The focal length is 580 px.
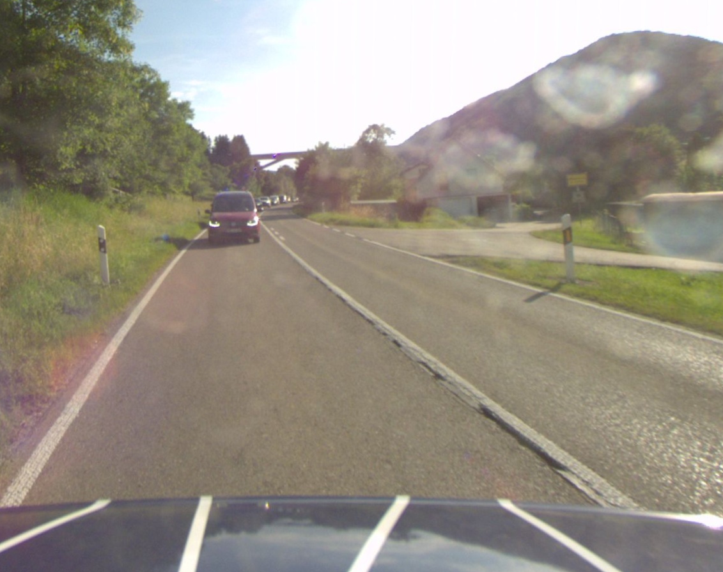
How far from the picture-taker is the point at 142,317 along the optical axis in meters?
7.92

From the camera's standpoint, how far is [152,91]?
151 feet

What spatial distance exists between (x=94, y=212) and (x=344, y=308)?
15965 millimetres

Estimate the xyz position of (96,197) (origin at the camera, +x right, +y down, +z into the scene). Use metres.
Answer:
(-11.84, -3.79, 23.82)

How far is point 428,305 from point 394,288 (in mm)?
1473

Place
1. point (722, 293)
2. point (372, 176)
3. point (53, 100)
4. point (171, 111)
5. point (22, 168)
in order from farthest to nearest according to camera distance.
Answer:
point (372, 176), point (171, 111), point (22, 168), point (53, 100), point (722, 293)

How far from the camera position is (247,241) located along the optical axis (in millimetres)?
20940

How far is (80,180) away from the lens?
19.0 m

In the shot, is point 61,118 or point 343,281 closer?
point 343,281

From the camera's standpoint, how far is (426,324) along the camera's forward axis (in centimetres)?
788

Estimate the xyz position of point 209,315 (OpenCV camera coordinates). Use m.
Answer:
(-2.19, 0.45, 8.13)

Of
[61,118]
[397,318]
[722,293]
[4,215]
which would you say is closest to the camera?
[397,318]

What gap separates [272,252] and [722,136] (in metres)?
93.3

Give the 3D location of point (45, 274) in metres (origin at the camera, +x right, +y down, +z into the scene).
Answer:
(-5.67, -0.12, 9.51)

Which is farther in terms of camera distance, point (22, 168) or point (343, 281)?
point (22, 168)

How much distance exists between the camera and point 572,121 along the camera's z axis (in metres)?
65.6

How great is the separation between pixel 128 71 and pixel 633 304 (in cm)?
1803

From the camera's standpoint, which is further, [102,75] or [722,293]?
[102,75]

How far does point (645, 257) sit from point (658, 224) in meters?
4.31

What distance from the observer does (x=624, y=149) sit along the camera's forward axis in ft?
197

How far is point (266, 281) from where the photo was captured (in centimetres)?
1123

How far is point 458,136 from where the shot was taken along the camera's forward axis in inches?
2491

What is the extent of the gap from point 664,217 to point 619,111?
143 feet
